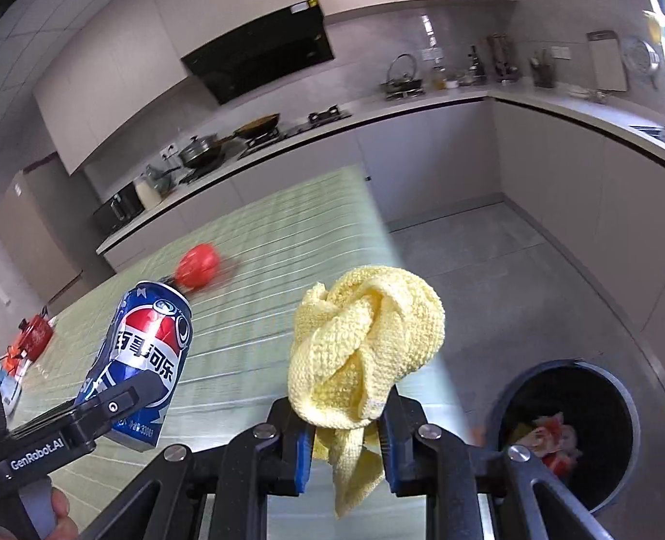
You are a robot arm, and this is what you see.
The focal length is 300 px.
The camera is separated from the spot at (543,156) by 112.0 centimetres.
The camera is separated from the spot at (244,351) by 27.7 centimetres.
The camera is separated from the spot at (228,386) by 24.7 centimetres.
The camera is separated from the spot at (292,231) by 44.9 centimetres.
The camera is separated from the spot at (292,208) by 52.1 centimetres.
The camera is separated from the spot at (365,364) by 8.1 centimetres.
